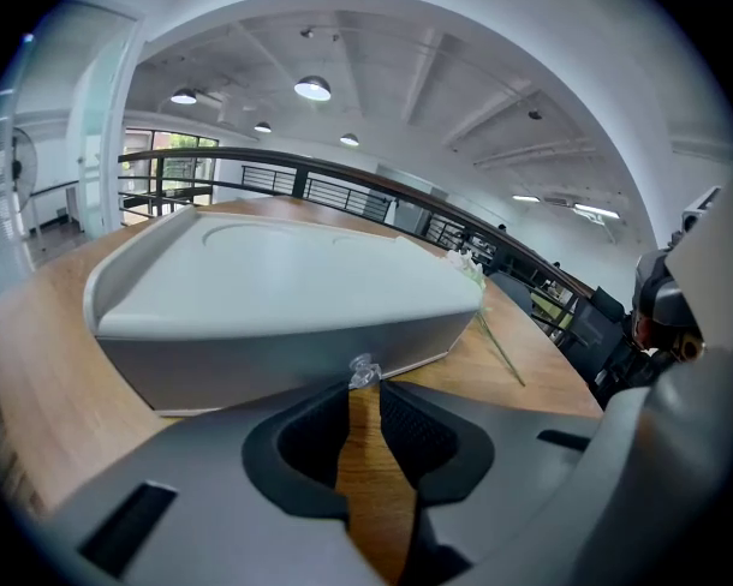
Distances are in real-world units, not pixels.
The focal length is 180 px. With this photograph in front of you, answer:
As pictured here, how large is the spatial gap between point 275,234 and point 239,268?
0.05 meters

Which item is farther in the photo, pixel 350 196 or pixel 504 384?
pixel 350 196

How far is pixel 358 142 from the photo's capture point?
468.5 centimetres

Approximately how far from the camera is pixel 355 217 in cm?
82.6

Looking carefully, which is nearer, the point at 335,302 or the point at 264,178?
the point at 335,302

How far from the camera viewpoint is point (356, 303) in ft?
0.34

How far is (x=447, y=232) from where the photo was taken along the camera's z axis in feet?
18.26

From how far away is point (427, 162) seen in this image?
5.07 metres

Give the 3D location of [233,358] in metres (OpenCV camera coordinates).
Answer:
(-0.065, 0.032, 0.075)

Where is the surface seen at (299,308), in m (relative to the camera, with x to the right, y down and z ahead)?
(-0.034, 0.008, 0.090)

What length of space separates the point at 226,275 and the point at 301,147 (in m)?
6.88

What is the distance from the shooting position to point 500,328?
12.57 inches

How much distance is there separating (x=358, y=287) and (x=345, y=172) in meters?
0.98

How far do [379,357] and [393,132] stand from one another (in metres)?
6.66

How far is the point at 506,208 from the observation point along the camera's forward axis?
5.67m

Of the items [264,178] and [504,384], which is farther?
[264,178]

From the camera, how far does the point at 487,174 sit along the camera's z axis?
5.01 meters
